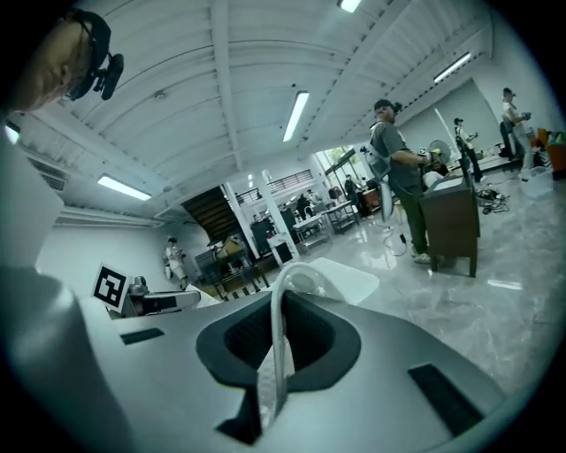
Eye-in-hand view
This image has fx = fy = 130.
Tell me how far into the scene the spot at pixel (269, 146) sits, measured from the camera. 3208 mm
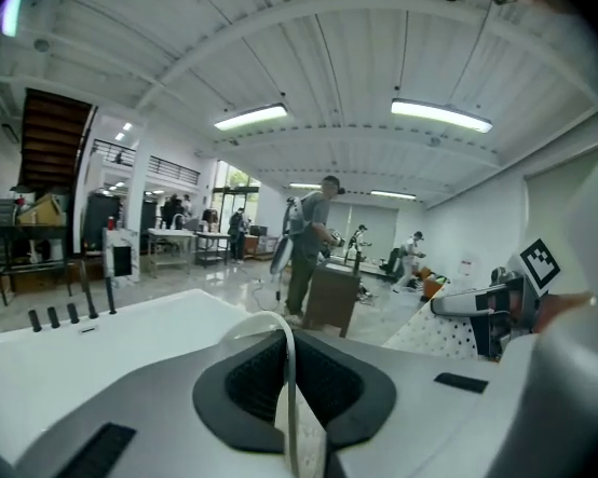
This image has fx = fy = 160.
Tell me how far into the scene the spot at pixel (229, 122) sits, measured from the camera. 2103 mm
